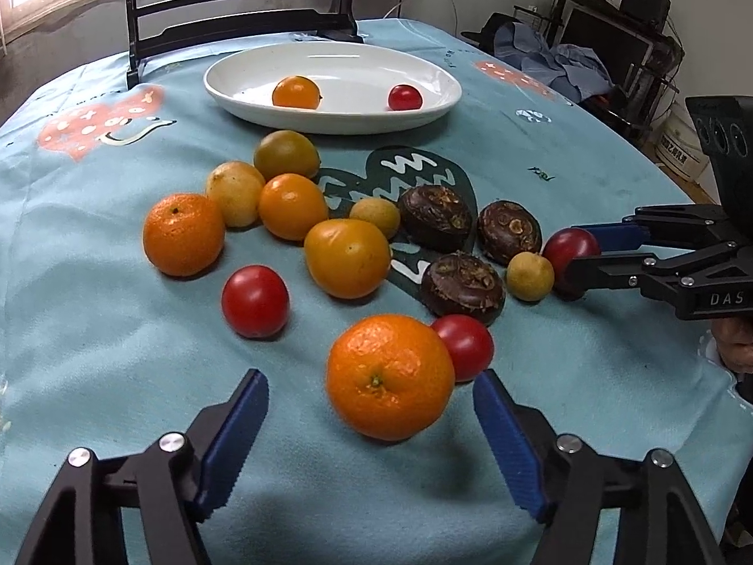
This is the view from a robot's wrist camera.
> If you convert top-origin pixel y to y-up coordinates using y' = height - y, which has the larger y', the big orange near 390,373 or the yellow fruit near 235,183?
the yellow fruit
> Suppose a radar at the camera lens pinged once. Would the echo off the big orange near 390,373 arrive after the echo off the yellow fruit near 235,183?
no
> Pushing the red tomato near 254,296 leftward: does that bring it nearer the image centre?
no
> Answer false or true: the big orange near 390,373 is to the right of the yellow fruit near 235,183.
true
